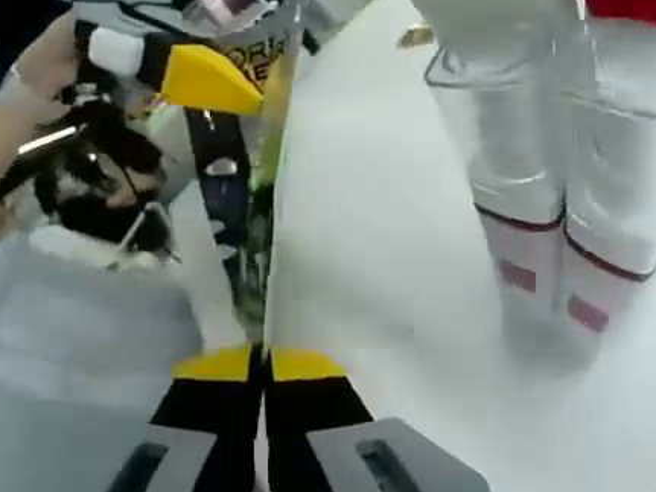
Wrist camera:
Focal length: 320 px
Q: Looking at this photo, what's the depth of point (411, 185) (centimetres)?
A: 22.0 centimetres.
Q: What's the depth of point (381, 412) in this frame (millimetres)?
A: 143 millimetres.
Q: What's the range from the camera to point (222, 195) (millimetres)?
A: 164 millimetres.
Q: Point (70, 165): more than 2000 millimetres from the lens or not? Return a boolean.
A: False
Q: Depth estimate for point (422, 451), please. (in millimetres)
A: 56 millimetres.
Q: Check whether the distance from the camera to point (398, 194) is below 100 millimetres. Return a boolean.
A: False
